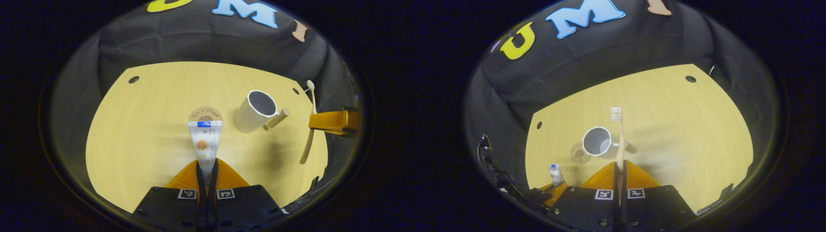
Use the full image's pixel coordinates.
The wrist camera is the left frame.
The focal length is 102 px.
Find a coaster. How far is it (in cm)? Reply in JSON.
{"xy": [205, 114], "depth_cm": 31.4}
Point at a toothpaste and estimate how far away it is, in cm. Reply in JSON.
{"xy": [205, 138], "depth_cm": 13.5}
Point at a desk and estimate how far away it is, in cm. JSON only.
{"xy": [145, 129], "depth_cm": 27.0}
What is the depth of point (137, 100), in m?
0.330
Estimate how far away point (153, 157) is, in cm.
22.7
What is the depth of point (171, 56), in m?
0.593
